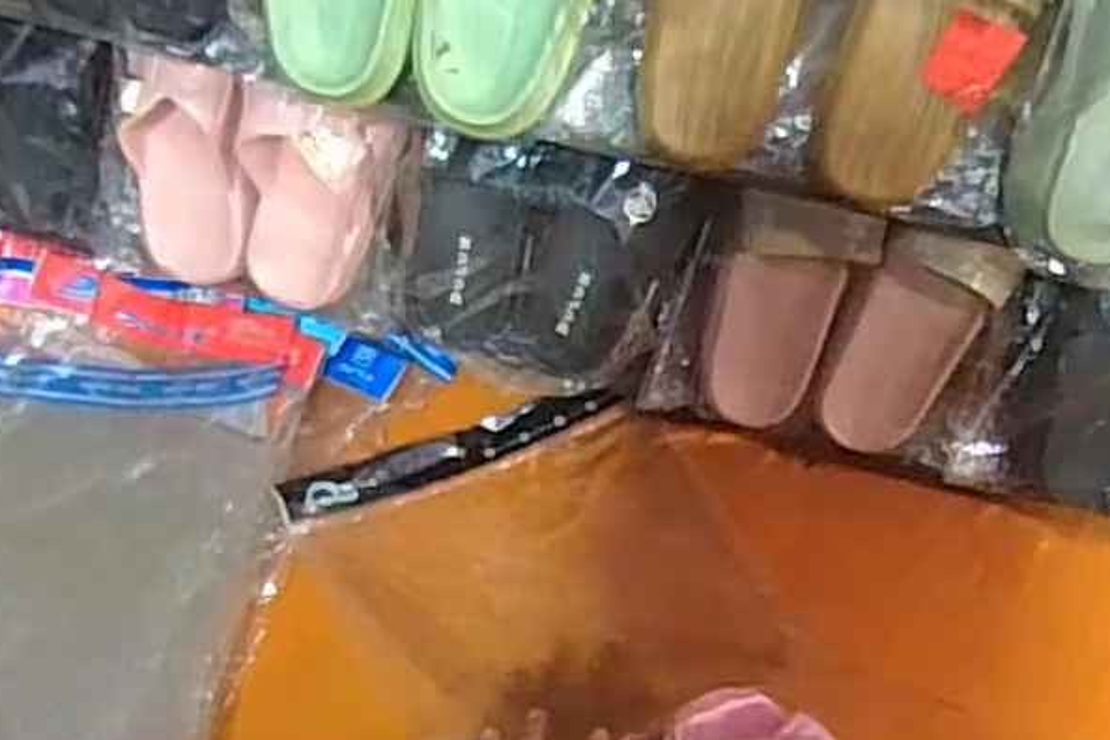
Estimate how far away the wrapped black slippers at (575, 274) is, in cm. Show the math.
Edges: (395, 214), (676, 279)
Actual size ≈ 20.4 cm
Apparent size = √((676 - 395)² + (279 - 214)²) = 288 px
Focal length ≈ 1140 px
Depth = focal length × actual size / apparent size = 1140 × 20.4 / 288 = 80.8 cm
